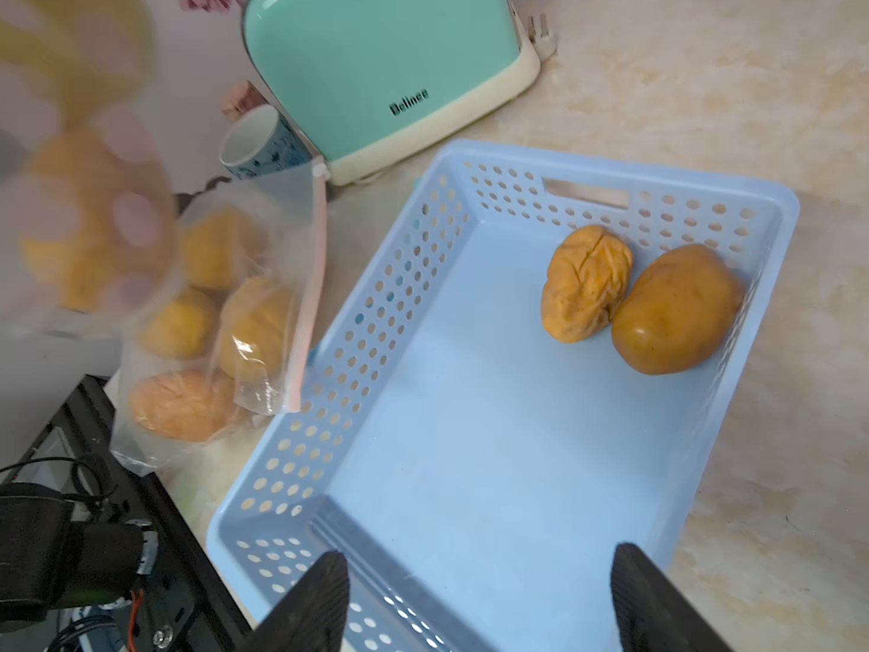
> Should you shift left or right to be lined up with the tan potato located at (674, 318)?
right
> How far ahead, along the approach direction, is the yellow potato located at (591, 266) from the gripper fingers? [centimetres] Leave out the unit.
21.0
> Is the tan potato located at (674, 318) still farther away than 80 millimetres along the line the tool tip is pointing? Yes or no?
Yes.
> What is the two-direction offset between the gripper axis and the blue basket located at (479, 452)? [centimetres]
left: 0.2; down: 12.0
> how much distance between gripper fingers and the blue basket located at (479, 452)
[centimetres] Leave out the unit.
21.5
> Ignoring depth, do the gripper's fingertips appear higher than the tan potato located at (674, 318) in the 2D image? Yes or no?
No.
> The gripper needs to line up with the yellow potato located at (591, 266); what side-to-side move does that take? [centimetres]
right: 7.5
